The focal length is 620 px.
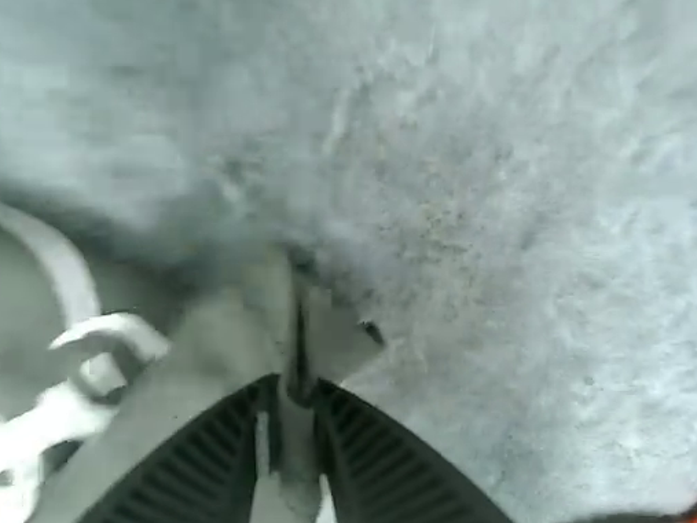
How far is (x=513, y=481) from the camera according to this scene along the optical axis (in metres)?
0.226

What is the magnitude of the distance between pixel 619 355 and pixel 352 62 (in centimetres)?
12.8

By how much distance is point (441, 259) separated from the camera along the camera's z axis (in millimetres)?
182

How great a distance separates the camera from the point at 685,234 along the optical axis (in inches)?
7.29

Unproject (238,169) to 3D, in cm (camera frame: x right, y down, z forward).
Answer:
(-2.9, -2.4, 16.4)

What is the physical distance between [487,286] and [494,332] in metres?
0.017

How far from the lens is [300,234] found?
0.175 meters

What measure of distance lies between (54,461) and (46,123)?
0.291 ft

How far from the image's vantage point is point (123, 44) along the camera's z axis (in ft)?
0.480

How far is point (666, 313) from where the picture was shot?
0.198 meters

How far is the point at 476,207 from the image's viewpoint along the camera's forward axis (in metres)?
0.175

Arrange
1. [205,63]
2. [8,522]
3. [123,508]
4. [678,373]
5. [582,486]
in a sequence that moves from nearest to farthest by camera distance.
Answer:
[123,508]
[205,63]
[8,522]
[678,373]
[582,486]

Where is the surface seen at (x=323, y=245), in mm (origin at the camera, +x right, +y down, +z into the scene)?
(-7, -4, 177)

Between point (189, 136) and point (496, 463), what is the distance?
0.503ft

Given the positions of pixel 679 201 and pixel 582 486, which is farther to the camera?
pixel 582 486

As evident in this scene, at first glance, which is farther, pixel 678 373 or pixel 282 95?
pixel 678 373

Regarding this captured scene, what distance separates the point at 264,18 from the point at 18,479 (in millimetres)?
136

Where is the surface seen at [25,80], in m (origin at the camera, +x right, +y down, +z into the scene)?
(-0.077, -0.043, 0.148)

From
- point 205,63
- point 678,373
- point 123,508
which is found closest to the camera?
point 123,508

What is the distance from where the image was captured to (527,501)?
0.231 m

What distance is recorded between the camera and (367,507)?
9.3 centimetres

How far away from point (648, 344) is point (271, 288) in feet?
0.410

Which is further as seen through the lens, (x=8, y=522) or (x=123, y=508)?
(x=8, y=522)
